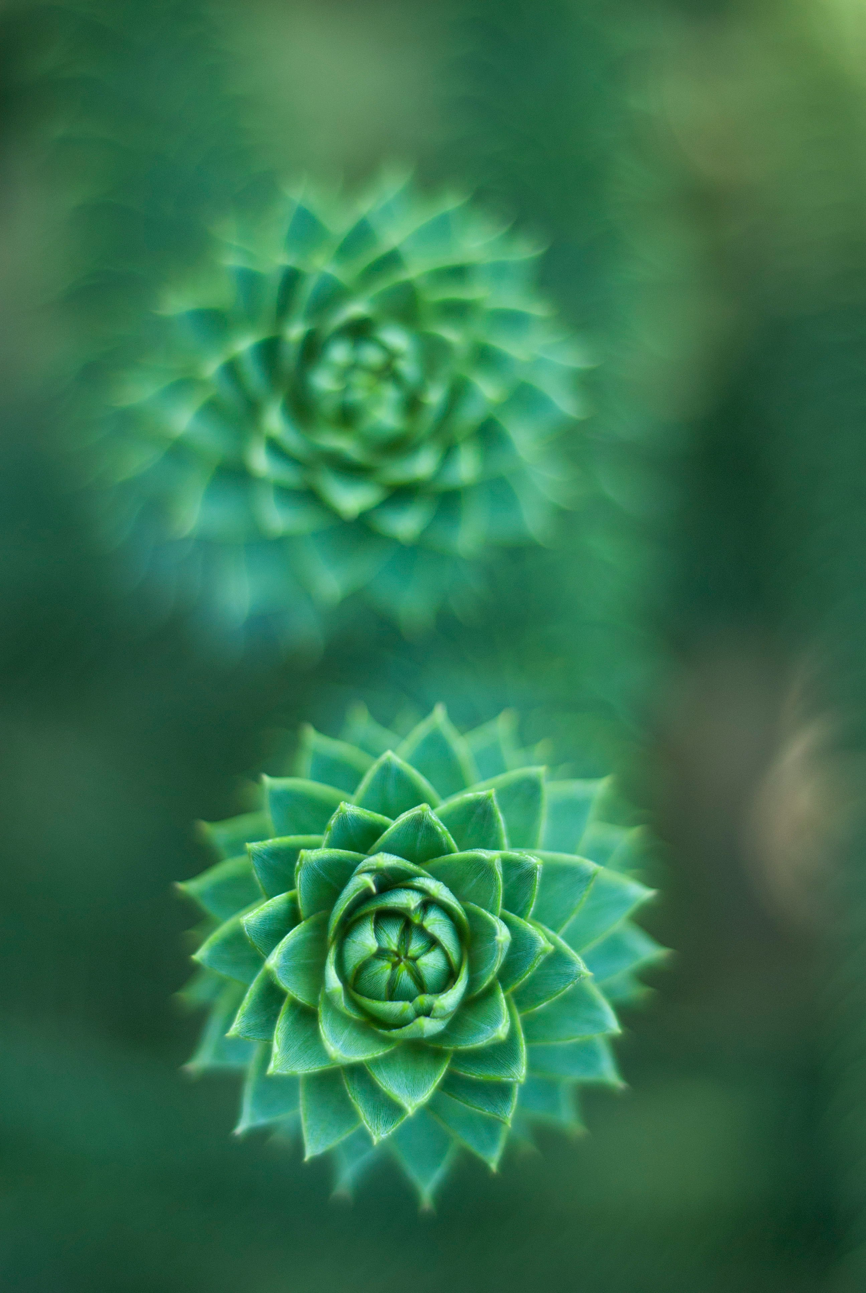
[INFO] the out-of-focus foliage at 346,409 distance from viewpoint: 176 mm
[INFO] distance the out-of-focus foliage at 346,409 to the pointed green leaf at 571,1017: 92 mm
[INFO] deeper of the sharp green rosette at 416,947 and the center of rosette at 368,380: The center of rosette
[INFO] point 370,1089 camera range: 146 mm
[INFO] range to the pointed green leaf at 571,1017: 153 mm
